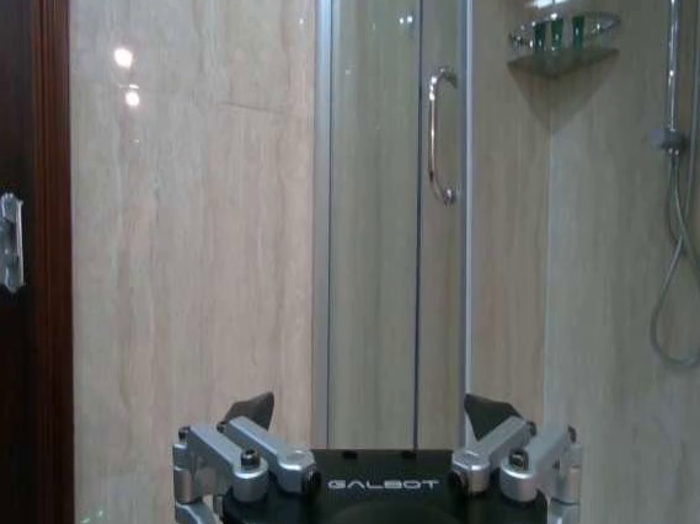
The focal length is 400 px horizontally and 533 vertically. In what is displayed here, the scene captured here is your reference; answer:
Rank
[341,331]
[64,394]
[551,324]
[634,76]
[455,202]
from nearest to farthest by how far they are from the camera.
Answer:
1. [455,202]
2. [64,394]
3. [341,331]
4. [634,76]
5. [551,324]

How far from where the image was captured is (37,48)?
74.7 centimetres

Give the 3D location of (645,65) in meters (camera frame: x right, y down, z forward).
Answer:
(0.835, -0.415, 1.136)

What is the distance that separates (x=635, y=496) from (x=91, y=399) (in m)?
1.392

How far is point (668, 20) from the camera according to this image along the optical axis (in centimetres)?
107.5

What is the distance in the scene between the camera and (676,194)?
3.419 ft

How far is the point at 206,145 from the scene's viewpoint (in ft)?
2.912

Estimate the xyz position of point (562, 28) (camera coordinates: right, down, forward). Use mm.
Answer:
(669, -549, 1264)

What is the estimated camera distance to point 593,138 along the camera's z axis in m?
1.259

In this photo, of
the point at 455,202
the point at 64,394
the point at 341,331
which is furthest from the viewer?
the point at 341,331

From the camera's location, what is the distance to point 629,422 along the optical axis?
3.717ft

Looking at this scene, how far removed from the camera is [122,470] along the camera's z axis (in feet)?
2.709

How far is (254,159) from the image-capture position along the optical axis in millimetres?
934

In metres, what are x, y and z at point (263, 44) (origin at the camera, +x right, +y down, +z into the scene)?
(-0.200, -0.380, 0.943)

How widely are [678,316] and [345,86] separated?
975 millimetres

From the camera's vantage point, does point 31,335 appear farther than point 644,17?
No

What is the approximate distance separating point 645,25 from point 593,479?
3.302ft

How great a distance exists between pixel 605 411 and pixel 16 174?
1568mm

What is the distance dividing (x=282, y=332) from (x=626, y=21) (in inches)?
47.06

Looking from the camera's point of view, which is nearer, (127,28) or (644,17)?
(127,28)

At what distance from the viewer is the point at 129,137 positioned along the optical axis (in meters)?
0.823

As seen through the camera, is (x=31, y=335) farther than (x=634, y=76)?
No

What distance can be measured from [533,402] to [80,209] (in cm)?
135.7
